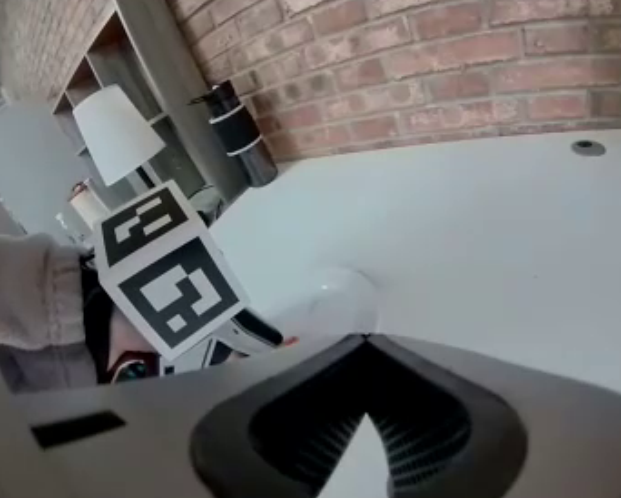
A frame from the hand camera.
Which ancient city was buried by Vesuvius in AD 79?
Pompeii

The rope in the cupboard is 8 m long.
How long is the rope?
The rope is 8 m long.

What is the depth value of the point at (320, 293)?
Approx. 33.5 centimetres

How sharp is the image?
The image is somewhat soft and blurry.

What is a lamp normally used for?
Lighting a room

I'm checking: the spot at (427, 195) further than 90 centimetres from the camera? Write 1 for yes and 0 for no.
0

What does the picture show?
A white table against a brick wall, with a person's arm near a gripper device carrying a cube of black-and-white markers, and a lamp and a dark bottle behind it.

